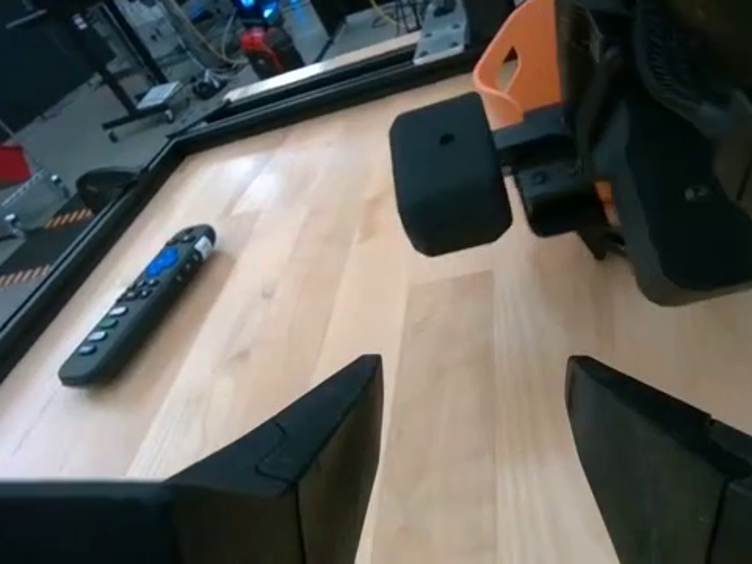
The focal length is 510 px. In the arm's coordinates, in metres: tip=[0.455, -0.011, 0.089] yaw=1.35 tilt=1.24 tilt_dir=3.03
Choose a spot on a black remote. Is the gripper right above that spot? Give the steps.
Black remote: pixel (141, 306)
Going straight down, the gripper lands at: (558, 548)
Offset right in the image ≈ -0.231 m
Offset up in the image ≈ 0.167 m
Image right, in the arm's axes = (cos(yaw), sin(yaw)) = (cos(1.35), sin(1.35)) = (0.219, 0.976)
Image up, in the arm's axes = (-sin(yaw), cos(yaw)) = (-0.976, 0.219)
Move = offset right × image right + offset up × image up = -0.231 × (0.219, 0.976) + 0.167 × (-0.976, 0.219) = (-0.214, -0.189) m
New position = tip + move = (0.455, -0.011) + (-0.214, -0.189) = (0.241, -0.200) m
Length of the move = √((-0.214)² + (-0.189)²) = 0.286 m
Lined up (within 0.02 m)? 0.286 ≥ 0.02, so no
